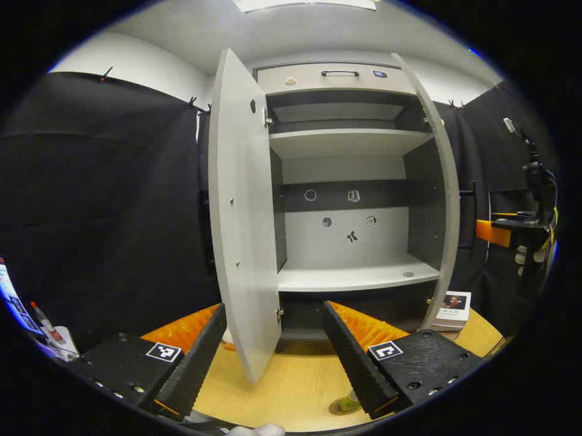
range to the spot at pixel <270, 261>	40.8 cm
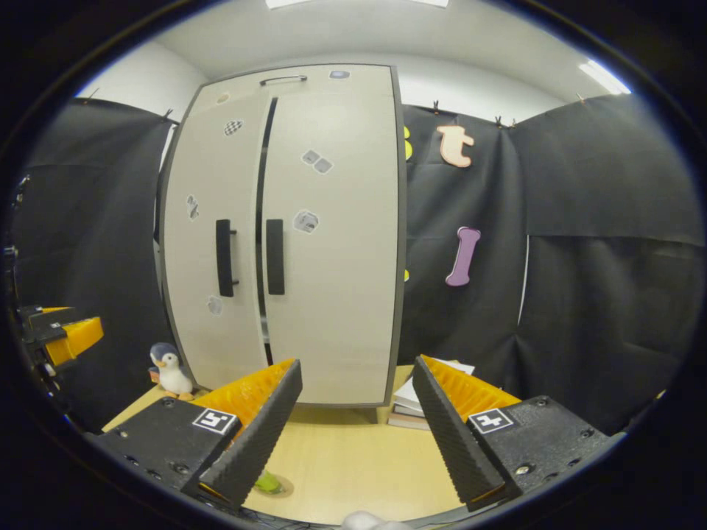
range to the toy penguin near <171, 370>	51.5 cm
